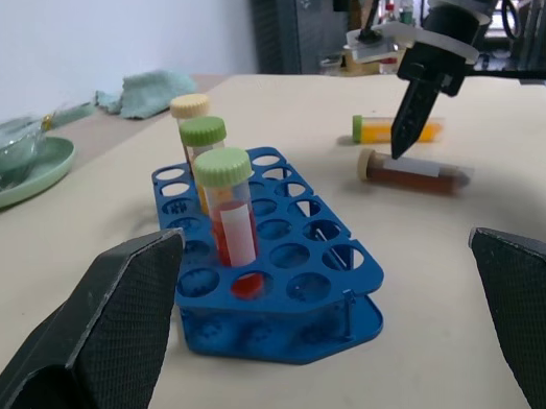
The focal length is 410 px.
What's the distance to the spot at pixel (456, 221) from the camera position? Somewhere near 365 mm.
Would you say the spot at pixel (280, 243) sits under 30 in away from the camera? yep
